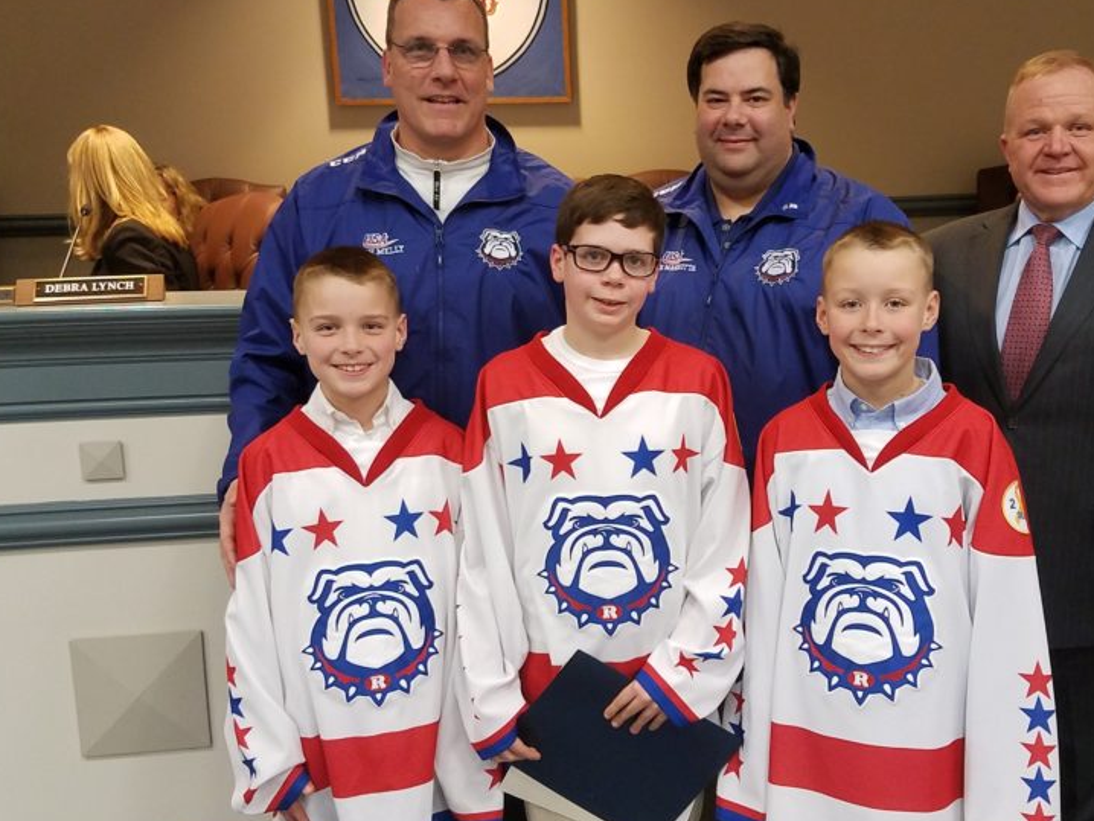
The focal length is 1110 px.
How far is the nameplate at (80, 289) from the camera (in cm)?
192.5
